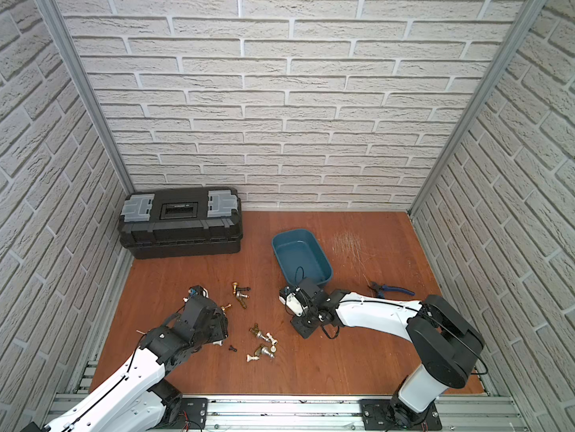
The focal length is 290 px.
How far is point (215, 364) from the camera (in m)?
0.839
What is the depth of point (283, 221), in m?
1.191
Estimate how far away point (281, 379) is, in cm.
81.4
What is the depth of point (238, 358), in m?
0.847
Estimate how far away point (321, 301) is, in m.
0.722
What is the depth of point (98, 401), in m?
0.459
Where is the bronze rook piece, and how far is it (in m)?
(257, 352), 0.848 m
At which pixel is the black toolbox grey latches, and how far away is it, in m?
(193, 220), 0.955 m
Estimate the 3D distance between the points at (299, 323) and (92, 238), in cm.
70.8
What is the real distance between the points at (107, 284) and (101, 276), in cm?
5.3
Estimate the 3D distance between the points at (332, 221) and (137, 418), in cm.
93.5
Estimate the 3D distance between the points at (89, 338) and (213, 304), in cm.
54.8
